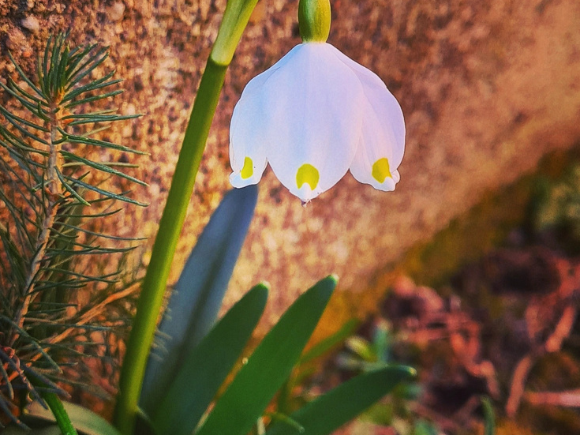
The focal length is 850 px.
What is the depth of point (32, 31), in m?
0.183
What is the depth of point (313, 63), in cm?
14.5
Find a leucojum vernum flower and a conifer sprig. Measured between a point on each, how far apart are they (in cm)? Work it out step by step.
Leucojum vernum flower: at (317, 113), depth ≈ 14.2 cm
Conifer sprig: at (57, 216), depth ≈ 17.3 cm
Gap across the image ≈ 5.4 cm
Depth gap = 17.3 - 14.2 = 3.1 cm
Total distance = sqrt(gap across the image^2 + depth gap^2) = sqrt(5.4^2 + 3.1^2) = 6.2 cm
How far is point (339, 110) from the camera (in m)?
0.143
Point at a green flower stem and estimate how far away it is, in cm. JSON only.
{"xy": [166, 248], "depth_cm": 18.0}
